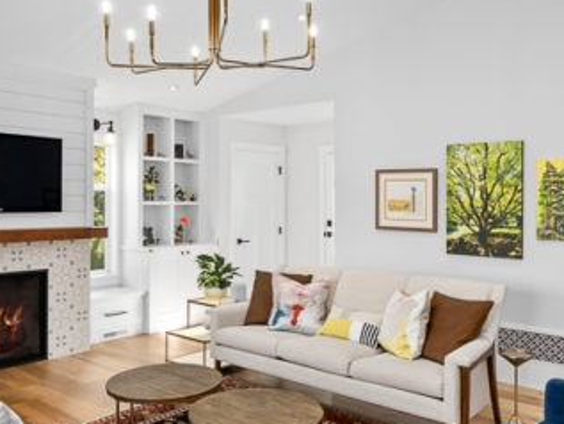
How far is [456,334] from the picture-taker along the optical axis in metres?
3.49

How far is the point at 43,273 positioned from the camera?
4.98 metres

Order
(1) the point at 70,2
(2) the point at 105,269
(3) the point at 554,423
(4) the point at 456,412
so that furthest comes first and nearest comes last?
(2) the point at 105,269
(1) the point at 70,2
(4) the point at 456,412
(3) the point at 554,423

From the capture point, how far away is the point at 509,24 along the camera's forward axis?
4.47 metres

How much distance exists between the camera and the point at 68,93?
5.06 m

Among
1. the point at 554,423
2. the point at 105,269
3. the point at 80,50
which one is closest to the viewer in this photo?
the point at 554,423

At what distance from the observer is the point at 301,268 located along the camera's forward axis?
4.81 meters

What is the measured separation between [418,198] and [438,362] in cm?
176

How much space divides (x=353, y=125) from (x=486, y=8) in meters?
1.42

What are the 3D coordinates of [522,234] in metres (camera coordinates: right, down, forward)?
(1.75, 0.16, 4.43)

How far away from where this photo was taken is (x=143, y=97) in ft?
19.2

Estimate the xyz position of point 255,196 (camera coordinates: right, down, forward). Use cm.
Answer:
(-31, -17, 697)

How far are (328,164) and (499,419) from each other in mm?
3944

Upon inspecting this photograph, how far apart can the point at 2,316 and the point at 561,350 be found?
13.8 ft

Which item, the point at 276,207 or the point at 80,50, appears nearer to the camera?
the point at 80,50

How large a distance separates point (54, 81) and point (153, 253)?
6.23 feet

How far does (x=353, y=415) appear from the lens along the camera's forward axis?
3.80 meters

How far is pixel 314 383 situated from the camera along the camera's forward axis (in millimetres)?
3747

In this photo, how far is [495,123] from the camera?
14.9ft

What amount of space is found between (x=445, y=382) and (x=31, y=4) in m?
3.35

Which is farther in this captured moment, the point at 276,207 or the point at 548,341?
the point at 276,207

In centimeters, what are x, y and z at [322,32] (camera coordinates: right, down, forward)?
(33, -147, 497)

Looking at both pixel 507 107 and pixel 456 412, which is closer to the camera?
pixel 456 412
